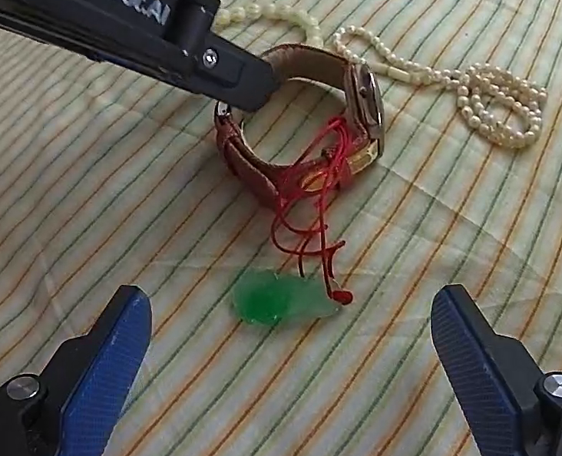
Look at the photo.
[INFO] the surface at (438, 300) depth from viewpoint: 11.3 cm
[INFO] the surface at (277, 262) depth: 14.6 cm
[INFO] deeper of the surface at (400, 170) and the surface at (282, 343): the surface at (400, 170)
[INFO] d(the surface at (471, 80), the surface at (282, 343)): 12.2 cm
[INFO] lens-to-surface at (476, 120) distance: 16.1 cm
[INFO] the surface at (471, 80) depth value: 16.9 cm
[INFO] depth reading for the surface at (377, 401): 12.4 cm
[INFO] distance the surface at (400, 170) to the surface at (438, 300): 5.8 cm
